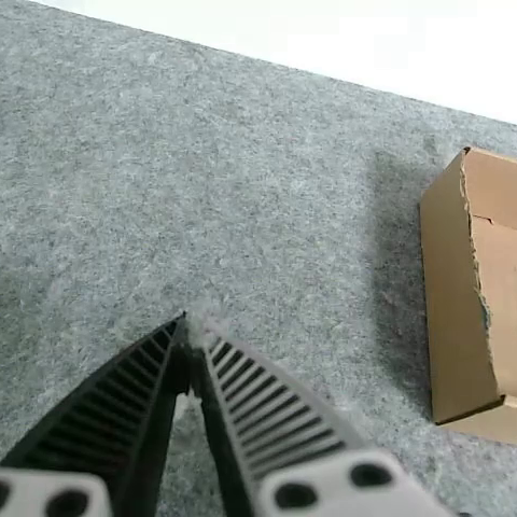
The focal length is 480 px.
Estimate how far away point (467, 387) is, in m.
0.223
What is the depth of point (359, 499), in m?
0.067
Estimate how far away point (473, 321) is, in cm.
23.0
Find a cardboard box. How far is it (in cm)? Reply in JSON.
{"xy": [492, 210], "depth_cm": 31.2}
